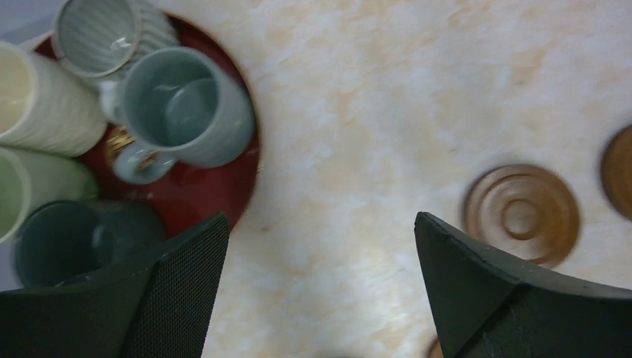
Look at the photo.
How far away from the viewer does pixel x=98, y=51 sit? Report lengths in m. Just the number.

0.296

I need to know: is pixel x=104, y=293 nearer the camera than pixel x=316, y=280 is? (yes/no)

Yes.

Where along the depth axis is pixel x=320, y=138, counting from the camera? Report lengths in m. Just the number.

0.348

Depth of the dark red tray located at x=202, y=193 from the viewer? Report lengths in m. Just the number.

0.348

